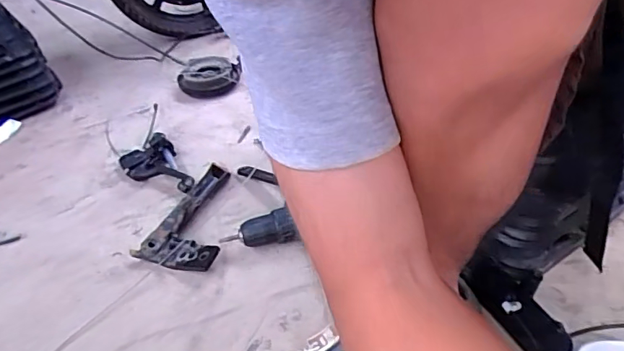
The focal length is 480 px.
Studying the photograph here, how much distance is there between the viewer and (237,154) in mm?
812

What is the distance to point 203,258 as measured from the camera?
60.2 centimetres

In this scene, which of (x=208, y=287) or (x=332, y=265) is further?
(x=208, y=287)

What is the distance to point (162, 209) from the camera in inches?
27.78

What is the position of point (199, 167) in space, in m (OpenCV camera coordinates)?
(-0.183, -0.014, 0.788)

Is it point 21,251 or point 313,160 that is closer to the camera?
point 313,160

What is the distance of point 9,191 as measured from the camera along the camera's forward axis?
81.0 cm

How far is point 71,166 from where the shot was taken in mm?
840

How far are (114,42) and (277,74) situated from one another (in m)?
1.203

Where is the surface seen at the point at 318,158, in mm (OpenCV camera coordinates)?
(3, -8, 220)

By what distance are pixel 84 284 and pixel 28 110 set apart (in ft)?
1.780

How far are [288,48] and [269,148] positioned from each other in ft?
0.183

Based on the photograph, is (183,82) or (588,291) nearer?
(588,291)

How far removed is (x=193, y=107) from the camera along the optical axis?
0.954 m

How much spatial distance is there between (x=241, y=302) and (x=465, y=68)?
0.454 metres

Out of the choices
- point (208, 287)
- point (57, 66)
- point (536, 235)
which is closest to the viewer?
point (536, 235)

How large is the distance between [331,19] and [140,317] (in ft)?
1.567

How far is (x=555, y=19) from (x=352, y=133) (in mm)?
88

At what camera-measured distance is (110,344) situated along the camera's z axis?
0.540 m

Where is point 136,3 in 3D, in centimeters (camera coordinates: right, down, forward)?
(-40.9, -40.3, 112.7)

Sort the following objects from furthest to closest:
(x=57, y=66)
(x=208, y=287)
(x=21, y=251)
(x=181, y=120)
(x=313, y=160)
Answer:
(x=57, y=66)
(x=181, y=120)
(x=21, y=251)
(x=208, y=287)
(x=313, y=160)

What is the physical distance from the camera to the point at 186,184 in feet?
2.363

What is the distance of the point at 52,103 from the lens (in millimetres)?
1003
